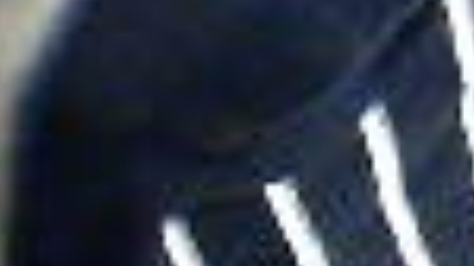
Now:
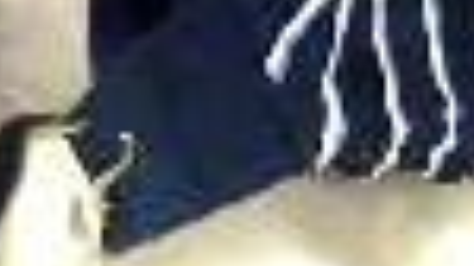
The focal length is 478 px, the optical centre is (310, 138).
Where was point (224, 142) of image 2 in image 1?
moved
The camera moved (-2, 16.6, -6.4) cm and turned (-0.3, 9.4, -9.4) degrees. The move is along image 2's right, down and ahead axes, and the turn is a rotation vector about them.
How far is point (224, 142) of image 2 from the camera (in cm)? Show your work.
In image 1: it moved, so can't triangulate
Estimated depth ≈ 14.0 cm
